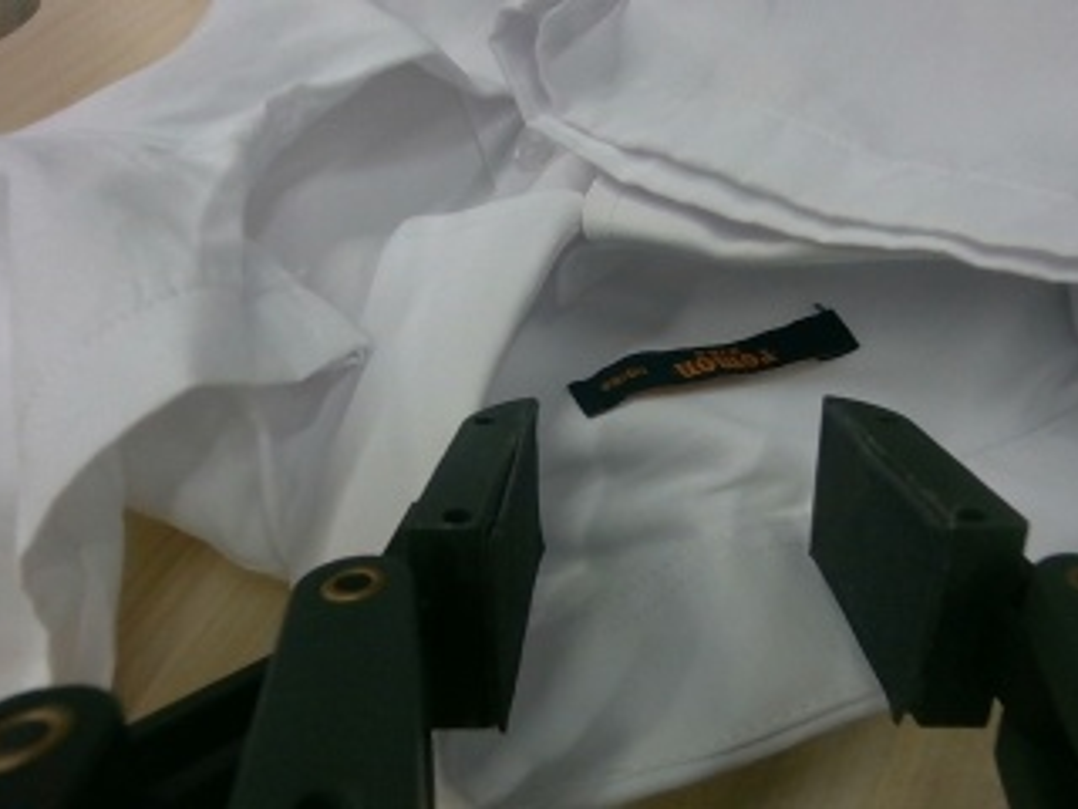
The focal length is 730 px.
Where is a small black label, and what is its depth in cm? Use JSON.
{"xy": [816, 338], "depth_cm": 12.1}
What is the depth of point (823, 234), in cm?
12.1
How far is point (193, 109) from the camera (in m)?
0.131
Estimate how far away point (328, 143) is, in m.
0.140
